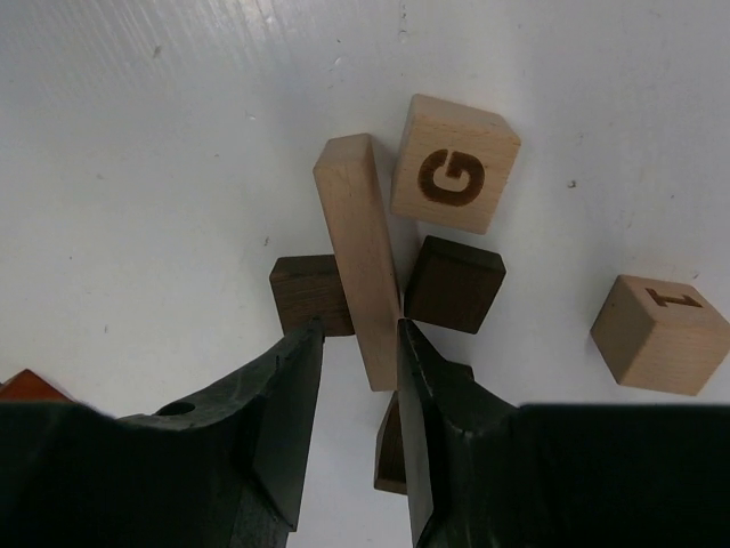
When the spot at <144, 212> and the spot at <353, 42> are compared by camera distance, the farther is the spot at <144, 212>.
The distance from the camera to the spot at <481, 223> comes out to 13.0 cm.
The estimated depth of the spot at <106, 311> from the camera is 19.5 cm.
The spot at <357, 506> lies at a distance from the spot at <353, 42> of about 24.3 cm.
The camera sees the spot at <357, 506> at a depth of 26.2 cm.
